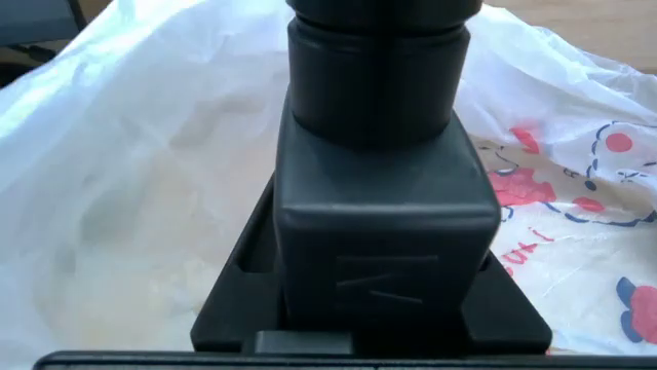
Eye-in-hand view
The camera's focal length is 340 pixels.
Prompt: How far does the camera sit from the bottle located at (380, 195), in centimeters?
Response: Depth: 5.5 cm.

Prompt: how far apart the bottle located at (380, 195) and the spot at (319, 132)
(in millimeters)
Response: They're about 18 mm apart.

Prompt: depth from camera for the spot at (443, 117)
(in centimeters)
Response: Estimated at 6.5 cm.

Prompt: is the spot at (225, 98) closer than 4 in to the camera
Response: No

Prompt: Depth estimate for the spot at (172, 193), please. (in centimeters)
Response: Its depth is about 13.6 cm.

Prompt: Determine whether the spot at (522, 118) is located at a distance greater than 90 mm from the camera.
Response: Yes

